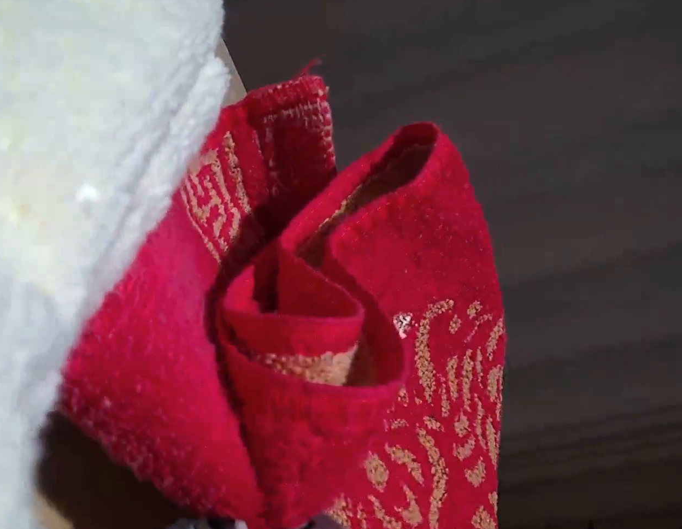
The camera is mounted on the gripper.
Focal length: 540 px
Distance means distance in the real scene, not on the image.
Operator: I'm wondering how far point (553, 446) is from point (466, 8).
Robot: Estimated: 35 in.
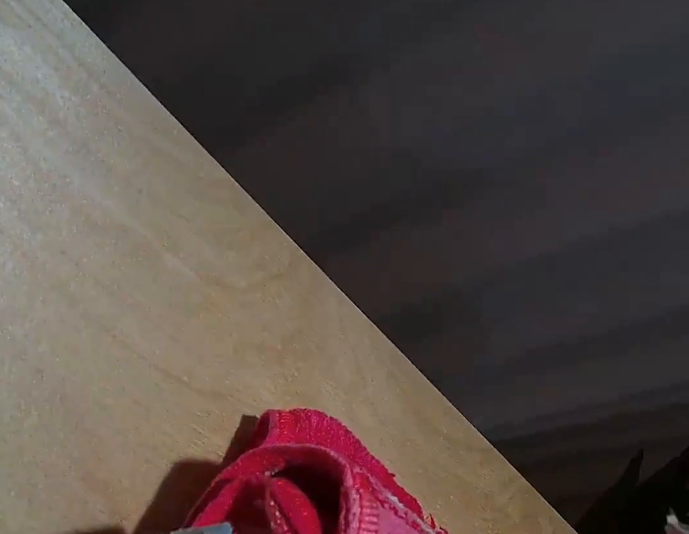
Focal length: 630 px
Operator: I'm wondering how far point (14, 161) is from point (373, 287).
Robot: Estimated: 35 in.
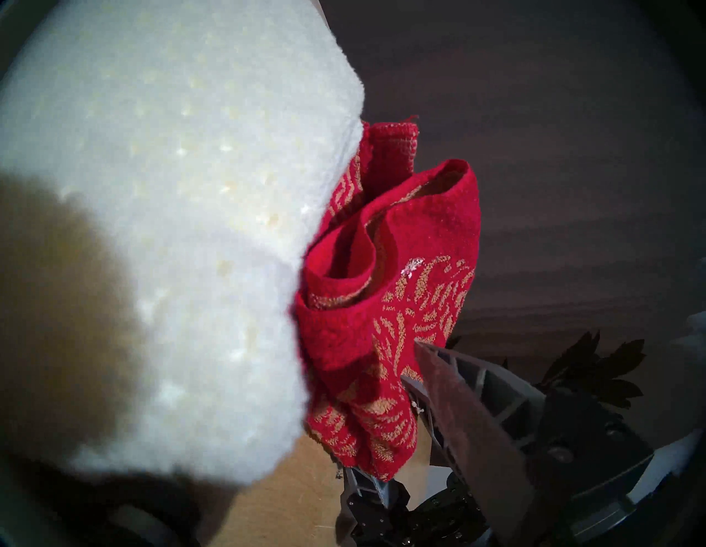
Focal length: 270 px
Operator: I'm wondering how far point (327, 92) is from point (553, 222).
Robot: Estimated: 39 in.
